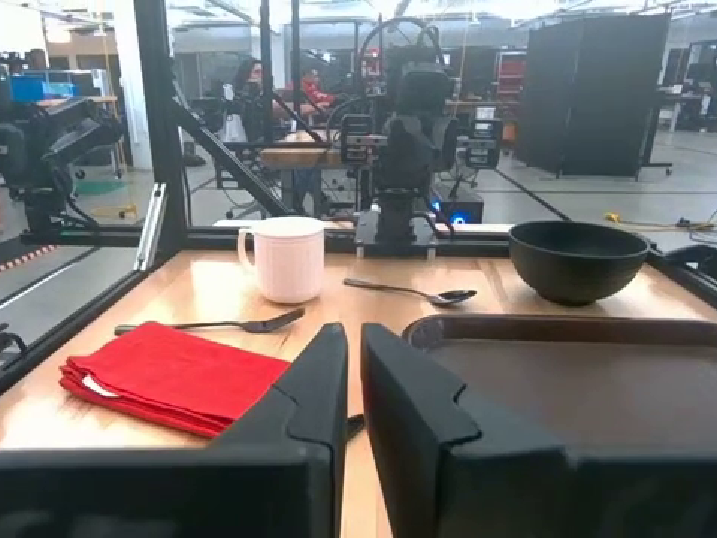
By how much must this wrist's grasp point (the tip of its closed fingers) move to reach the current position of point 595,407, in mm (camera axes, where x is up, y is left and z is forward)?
(-91, -184, 286)

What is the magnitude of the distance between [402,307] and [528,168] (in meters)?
5.13

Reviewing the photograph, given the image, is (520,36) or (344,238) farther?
(520,36)

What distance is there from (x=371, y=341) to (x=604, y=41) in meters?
5.21

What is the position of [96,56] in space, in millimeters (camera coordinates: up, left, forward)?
(1886, 2321, 4039)

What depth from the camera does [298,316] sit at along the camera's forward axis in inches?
20.66

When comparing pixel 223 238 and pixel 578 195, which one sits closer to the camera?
pixel 223 238

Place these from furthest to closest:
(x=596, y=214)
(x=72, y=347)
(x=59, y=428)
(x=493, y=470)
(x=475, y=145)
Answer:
(x=596, y=214), (x=475, y=145), (x=72, y=347), (x=59, y=428), (x=493, y=470)

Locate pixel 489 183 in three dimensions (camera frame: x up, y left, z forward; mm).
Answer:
(819, -1229, 4720)

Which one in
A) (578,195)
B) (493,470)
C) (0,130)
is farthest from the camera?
(578,195)

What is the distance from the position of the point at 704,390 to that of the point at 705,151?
18.918ft

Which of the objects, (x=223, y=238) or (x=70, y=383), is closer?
(x=70, y=383)

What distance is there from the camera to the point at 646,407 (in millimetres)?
398

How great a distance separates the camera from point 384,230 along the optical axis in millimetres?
742

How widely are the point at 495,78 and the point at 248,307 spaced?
485.6 centimetres

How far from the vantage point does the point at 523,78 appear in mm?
4911

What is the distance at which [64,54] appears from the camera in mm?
3864

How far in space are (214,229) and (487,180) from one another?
437.9 centimetres

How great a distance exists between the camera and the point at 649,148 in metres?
4.74

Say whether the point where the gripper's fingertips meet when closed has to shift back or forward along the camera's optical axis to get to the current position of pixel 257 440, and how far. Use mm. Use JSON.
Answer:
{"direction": "back", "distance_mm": 53}

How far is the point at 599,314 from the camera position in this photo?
559mm

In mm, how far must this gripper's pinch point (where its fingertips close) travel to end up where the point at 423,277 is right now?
556

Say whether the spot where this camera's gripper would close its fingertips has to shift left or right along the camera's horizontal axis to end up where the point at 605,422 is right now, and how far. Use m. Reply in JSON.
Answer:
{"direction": "right", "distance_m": 0.184}

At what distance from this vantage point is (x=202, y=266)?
68.8cm

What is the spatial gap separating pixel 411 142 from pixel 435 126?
3.3 cm

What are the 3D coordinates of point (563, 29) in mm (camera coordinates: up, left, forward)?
(2157, -1834, 4482)

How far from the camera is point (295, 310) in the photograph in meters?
0.56
